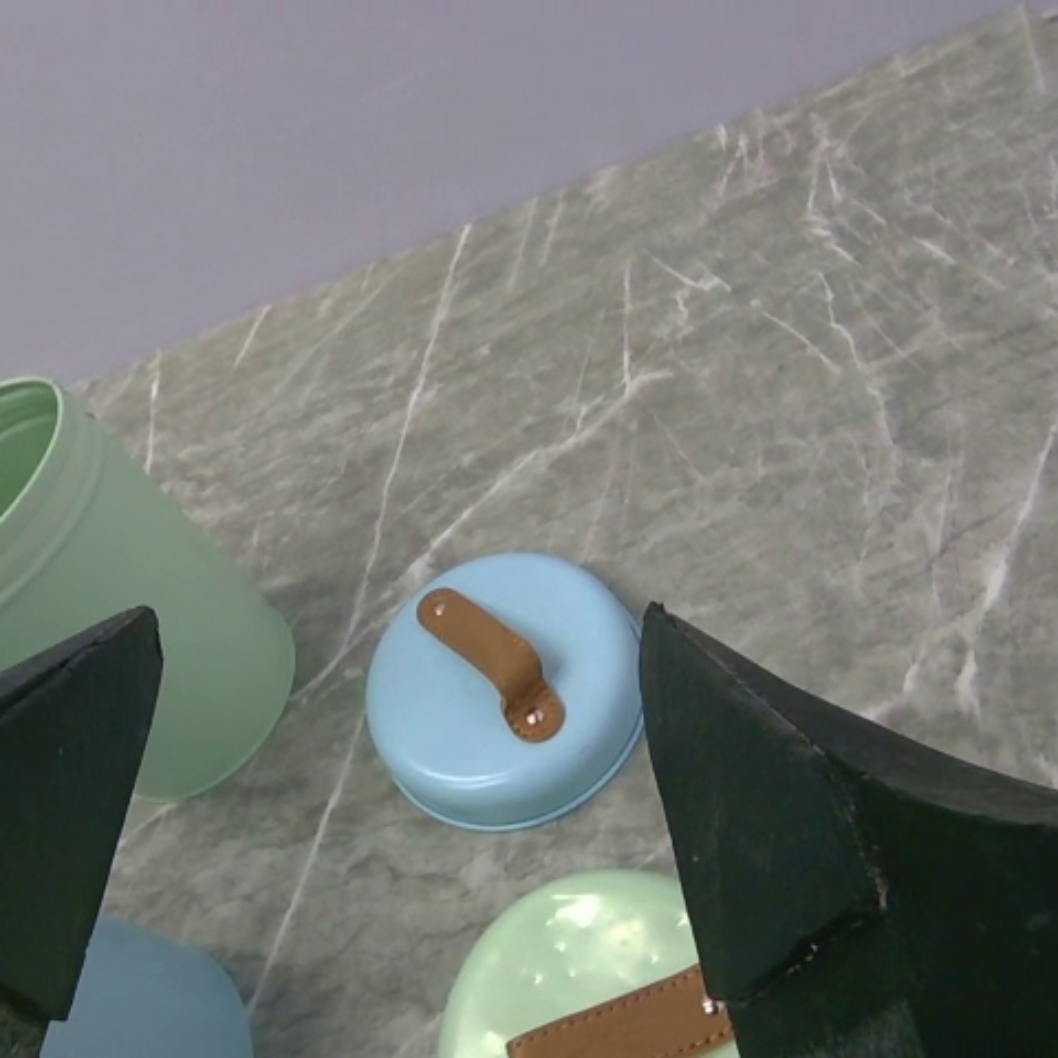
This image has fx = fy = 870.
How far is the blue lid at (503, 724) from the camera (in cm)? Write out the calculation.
True size ~ 10.5 cm
Opposite edges: (503, 554), (503, 829)
Size in pixels = 829 - 554 = 275 px
Depth = focal length * true size / size in pixels = 870 * 10.5 / 275 = 33.2 cm
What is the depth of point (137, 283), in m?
0.596
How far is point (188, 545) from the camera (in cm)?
33.6
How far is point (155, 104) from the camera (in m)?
0.509
